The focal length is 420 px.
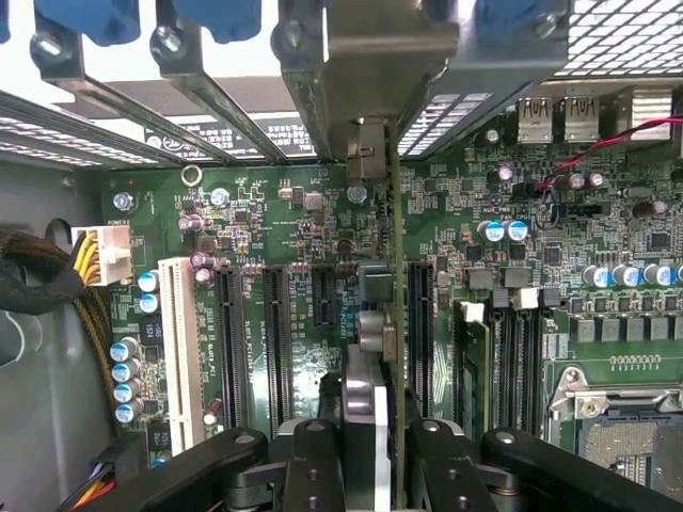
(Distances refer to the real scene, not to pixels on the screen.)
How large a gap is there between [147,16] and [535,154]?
156 mm

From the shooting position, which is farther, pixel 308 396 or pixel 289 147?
pixel 308 396

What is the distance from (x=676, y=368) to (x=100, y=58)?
0.234 meters

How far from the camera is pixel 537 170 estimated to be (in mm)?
175

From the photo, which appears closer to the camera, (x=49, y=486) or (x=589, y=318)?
(x=49, y=486)

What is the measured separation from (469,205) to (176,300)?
0.419 ft

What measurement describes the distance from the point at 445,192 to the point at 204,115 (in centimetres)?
10.8

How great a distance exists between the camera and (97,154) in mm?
140

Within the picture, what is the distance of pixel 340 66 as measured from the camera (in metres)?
0.073

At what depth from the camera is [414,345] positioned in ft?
0.582

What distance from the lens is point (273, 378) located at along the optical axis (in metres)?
0.183

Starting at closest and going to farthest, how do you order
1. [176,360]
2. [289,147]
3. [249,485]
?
[249,485], [289,147], [176,360]

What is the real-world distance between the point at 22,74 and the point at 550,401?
0.686 feet

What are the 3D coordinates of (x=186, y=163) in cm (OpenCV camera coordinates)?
(-6.4, -4.0, 17.3)

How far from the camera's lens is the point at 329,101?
92mm

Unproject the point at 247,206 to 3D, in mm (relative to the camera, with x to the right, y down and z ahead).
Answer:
(-40, -23, 179)

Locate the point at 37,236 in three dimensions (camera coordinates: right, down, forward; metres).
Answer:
(-0.110, -0.009, 0.152)

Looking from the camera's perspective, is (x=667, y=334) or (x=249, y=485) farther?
(x=667, y=334)

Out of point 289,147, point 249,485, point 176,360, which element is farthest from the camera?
point 176,360

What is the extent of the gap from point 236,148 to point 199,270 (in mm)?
55

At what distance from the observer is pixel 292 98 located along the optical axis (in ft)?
0.295

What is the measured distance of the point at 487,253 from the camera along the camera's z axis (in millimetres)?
179

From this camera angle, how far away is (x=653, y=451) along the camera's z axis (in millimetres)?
185
